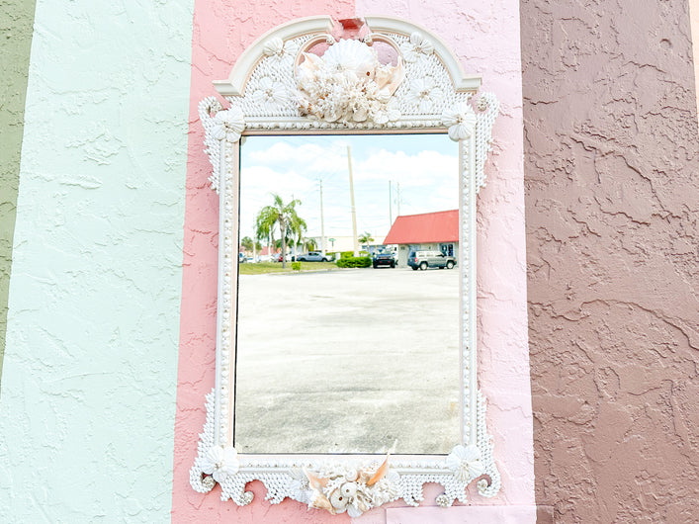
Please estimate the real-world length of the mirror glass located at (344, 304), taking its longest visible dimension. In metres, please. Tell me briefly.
Probably 0.7 m.
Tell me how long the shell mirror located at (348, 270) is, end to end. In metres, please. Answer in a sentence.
I'd guess 1.2 m.
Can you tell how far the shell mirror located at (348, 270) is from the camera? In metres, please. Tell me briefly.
Close to 1.5 m.
